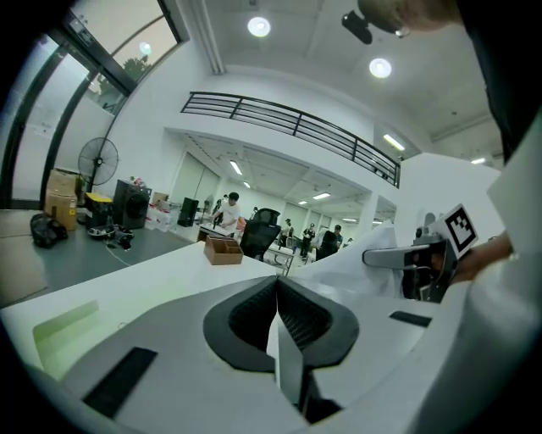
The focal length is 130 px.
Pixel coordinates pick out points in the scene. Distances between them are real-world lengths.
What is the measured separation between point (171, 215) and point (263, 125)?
3413 millimetres

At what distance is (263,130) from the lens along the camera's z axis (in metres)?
2.414

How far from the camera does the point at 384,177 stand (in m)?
2.844

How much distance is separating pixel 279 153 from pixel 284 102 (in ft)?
5.203

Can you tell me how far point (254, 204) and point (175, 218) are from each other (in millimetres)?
3087

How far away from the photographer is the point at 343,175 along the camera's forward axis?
8.132 ft

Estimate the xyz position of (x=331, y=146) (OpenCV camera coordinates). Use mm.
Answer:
(1347, -1627, 2657)

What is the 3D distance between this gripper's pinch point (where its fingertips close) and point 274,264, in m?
2.781

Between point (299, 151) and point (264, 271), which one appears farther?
point (299, 151)

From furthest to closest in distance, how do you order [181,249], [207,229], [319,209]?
1. [319,209]
2. [207,229]
3. [181,249]

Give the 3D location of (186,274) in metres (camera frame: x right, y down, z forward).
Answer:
(-0.378, 0.256, 0.460)

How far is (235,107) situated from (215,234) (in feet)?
9.941

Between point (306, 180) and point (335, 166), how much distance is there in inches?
58.08

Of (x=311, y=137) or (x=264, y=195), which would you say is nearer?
(x=311, y=137)

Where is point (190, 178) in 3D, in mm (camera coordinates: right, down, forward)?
(-3218, -1417, 4327)

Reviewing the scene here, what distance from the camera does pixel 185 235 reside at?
3239mm

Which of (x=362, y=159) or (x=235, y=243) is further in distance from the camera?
(x=362, y=159)

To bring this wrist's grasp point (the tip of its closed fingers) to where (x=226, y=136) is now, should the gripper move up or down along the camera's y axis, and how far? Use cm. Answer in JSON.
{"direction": "up", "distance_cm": 174.9}

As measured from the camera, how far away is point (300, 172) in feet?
11.723

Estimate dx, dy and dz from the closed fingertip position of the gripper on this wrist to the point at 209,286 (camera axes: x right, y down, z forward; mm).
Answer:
(-273, 238, 342)

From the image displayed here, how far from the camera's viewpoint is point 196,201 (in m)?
4.387

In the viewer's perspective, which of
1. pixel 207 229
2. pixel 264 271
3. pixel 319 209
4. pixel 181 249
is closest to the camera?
pixel 181 249

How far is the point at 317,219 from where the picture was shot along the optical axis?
506.7 centimetres

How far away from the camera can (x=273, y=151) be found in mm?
2460

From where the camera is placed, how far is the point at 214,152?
13.156 feet

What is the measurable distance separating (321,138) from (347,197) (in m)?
2.194

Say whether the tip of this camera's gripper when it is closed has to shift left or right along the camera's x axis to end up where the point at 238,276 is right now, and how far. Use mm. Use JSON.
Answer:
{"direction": "left", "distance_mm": 196}
